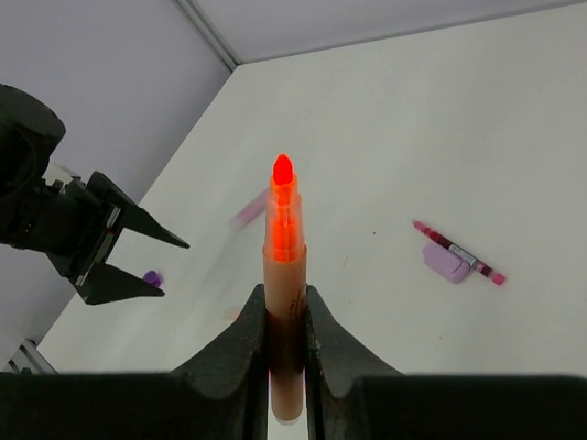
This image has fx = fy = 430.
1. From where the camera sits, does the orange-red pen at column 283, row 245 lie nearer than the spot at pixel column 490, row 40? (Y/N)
Y
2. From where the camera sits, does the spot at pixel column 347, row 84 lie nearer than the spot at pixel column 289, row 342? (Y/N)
N
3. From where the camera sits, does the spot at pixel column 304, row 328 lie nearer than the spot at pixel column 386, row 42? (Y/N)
Y
